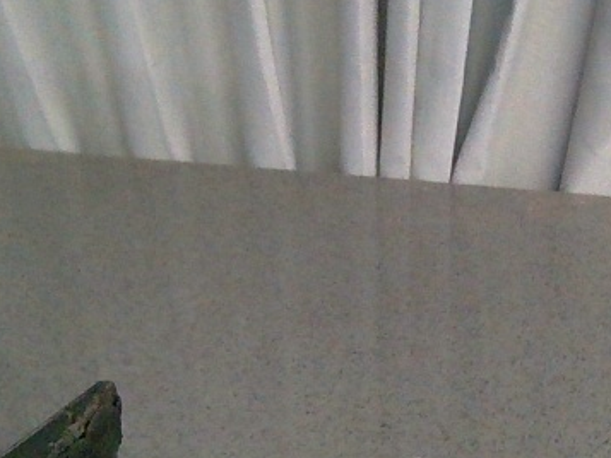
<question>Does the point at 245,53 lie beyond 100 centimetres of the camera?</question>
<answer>No.</answer>
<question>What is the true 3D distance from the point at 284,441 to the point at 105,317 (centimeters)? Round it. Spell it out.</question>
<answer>Nineteen centimetres.</answer>
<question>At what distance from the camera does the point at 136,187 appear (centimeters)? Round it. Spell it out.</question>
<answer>Seventy-one centimetres.</answer>
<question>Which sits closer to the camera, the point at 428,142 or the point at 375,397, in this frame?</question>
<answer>The point at 375,397.</answer>
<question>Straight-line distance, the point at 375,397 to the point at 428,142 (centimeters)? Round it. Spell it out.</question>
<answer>Thirty centimetres.</answer>
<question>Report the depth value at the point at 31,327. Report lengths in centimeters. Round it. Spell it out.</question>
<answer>Fifty centimetres.</answer>
